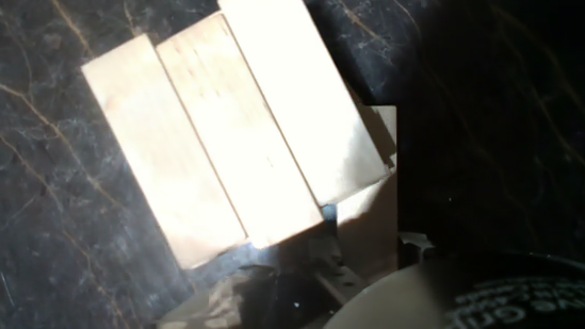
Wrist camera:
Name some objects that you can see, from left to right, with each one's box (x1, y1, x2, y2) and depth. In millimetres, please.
1. wooden block: [82, 35, 245, 268]; 159 mm
2. wooden block: [157, 14, 322, 247]; 155 mm

